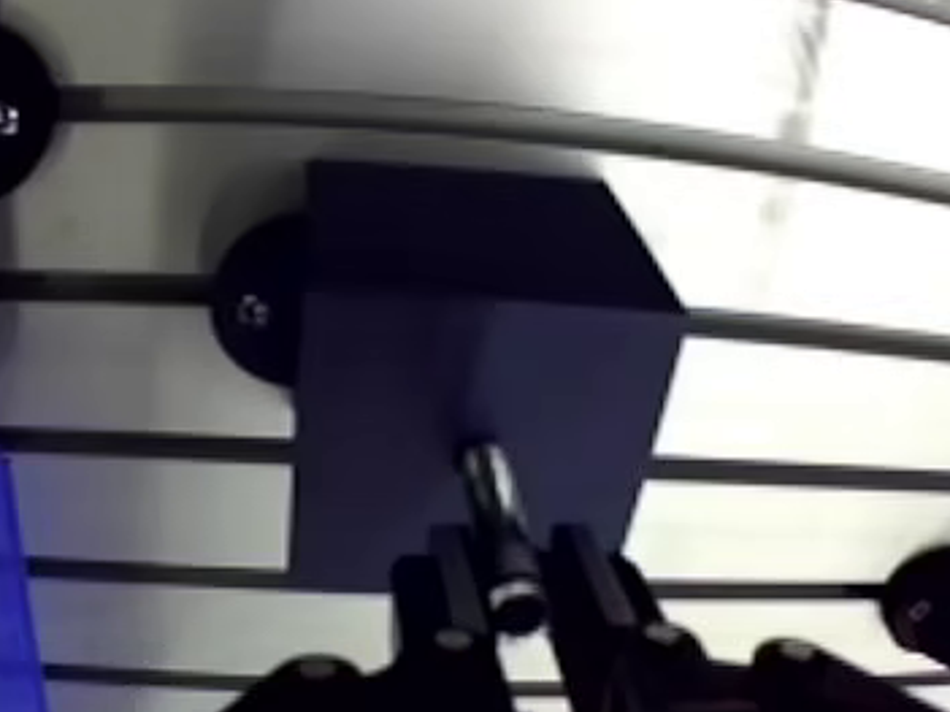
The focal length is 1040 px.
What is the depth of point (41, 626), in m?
0.338
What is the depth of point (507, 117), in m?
0.241
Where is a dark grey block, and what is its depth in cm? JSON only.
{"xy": [493, 315], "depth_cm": 18.9}
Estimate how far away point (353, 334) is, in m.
0.191
